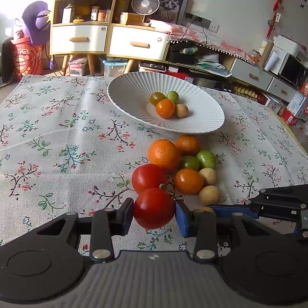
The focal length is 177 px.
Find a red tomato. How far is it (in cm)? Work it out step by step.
Location: (154, 208)
Edges: (151, 188), (156, 228)
Size in pixels = √((156 − 151)² + (228 − 188)²) = 40 px
Physical size ≈ 3.3 cm
Distance = focal length × physical size / size in pixels = 177 × 3.3 / 40 = 14.6 cm
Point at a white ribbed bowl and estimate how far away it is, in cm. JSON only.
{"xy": [131, 95], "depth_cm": 30.0}
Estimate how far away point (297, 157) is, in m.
0.34
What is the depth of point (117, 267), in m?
0.05
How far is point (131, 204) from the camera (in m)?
0.13
